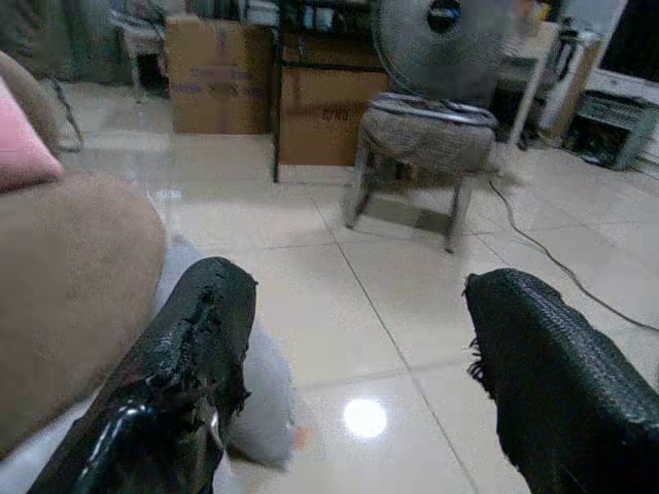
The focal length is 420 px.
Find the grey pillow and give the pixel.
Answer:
[246,380]

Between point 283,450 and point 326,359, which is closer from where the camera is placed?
point 283,450

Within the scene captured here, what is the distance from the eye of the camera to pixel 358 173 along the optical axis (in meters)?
1.38

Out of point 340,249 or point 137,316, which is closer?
point 137,316

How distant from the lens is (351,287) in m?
1.21

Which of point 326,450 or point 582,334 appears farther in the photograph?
point 326,450

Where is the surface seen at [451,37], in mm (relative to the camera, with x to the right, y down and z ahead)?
(354, -598, 1220)

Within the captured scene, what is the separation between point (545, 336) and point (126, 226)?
702mm

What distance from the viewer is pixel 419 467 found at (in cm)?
78.3

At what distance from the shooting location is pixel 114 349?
0.52 meters

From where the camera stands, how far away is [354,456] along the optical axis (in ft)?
2.57

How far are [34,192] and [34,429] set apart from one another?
0.43m

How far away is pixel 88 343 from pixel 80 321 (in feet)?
0.09

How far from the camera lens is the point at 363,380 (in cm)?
93.5

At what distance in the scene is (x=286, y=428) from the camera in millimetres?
734

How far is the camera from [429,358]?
1.01 metres

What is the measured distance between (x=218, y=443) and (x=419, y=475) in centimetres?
82.6

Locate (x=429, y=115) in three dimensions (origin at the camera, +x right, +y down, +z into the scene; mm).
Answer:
(305, -388, 1280)
